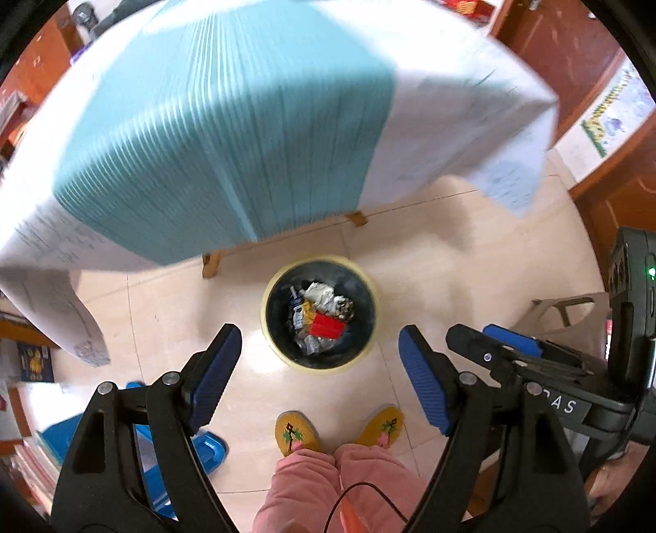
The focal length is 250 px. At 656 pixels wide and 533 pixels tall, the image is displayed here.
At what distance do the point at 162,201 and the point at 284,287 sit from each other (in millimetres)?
467

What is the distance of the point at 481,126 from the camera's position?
0.589 ft

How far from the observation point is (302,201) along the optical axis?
227 mm

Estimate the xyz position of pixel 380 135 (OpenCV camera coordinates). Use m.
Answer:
(0.042, -0.091, 0.165)

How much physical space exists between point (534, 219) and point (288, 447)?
4.864 ft

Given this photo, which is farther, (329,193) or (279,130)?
(329,193)

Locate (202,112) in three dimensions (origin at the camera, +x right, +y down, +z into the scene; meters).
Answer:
(-0.068, -0.084, 0.113)

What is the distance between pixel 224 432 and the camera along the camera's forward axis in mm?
654

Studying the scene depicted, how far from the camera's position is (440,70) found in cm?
13.0

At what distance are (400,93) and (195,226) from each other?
0.196m

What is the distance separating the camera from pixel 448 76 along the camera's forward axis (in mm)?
133

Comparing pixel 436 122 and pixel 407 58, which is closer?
pixel 407 58

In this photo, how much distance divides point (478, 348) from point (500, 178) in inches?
10.02

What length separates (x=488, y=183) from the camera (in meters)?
0.301

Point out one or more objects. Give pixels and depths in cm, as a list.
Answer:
- blue plastic stool (205, 447): 60.6 cm
- round waste bin (265, 316): 54.5 cm
- red packet (326, 326): 64.3 cm

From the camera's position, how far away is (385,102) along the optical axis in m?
0.138

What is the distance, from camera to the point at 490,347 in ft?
0.528

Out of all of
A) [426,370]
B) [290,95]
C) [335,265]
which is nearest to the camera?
[426,370]
